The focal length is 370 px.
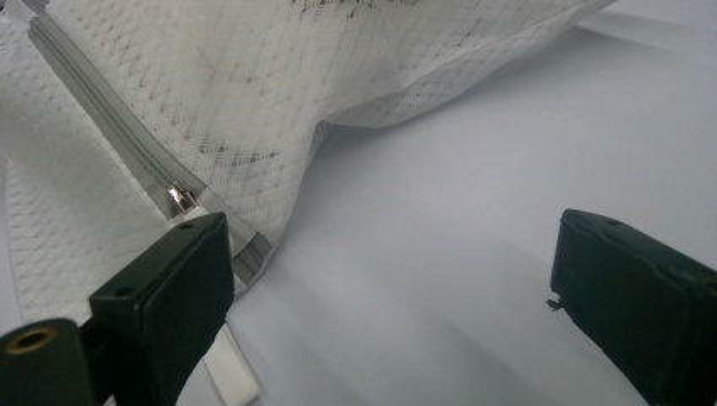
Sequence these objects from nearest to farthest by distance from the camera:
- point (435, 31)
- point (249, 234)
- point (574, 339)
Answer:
point (574, 339)
point (249, 234)
point (435, 31)

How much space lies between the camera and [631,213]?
0.503ft

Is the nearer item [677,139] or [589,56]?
[677,139]

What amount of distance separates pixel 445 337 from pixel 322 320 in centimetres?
4.5

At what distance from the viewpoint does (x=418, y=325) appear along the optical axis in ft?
0.435

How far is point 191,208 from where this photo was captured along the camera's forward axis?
16.4 cm

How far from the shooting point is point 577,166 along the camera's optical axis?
0.172 m

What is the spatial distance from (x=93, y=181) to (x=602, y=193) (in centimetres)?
24.5

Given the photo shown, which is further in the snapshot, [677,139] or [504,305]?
[677,139]

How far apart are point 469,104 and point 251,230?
0.137 metres

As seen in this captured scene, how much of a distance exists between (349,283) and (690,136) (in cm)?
18.2

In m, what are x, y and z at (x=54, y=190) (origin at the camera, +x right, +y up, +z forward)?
(-0.161, 0.007, 0.194)

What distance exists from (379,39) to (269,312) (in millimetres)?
132

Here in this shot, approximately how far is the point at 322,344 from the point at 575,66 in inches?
8.09

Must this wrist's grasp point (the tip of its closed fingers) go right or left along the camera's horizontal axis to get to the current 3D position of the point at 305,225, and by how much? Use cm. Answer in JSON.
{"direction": "left", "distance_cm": 3.3}

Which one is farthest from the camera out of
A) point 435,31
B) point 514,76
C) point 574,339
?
point 514,76

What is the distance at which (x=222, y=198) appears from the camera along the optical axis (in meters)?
0.163

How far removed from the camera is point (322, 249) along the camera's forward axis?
0.157 metres

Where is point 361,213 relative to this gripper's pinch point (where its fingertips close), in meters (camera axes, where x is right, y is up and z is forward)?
(-0.007, 0.001, 0.057)

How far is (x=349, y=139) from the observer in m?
0.200

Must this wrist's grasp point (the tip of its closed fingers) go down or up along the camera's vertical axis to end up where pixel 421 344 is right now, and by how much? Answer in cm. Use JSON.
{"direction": "down", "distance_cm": 4.3}

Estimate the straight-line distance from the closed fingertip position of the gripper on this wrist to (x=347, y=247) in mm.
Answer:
49

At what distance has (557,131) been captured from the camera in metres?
0.186

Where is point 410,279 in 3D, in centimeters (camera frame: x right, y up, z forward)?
(2.1, -3.1, 14.6)

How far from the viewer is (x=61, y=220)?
181 millimetres

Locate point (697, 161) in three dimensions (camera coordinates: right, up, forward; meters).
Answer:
(0.157, 0.019, 0.169)

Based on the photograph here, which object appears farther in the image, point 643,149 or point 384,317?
point 643,149
